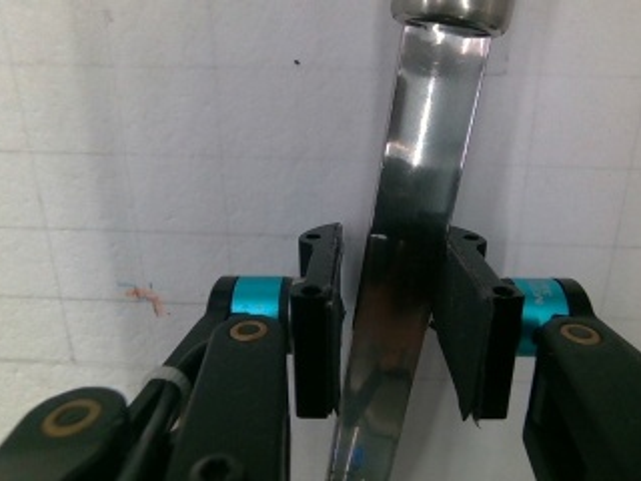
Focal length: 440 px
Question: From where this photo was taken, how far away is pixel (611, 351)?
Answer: I'd estimate 6.0 cm.

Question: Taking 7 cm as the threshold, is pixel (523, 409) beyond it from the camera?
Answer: Yes.

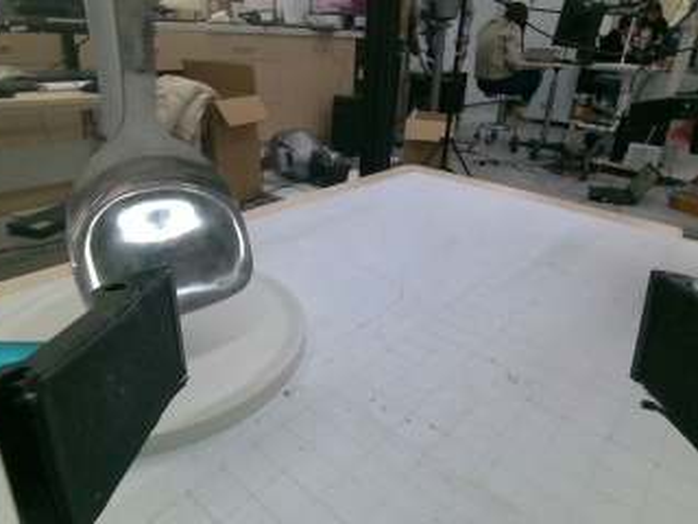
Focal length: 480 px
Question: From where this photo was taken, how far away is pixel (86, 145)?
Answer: I'd estimate 182.2 cm.

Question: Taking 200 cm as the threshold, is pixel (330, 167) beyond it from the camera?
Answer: Yes.

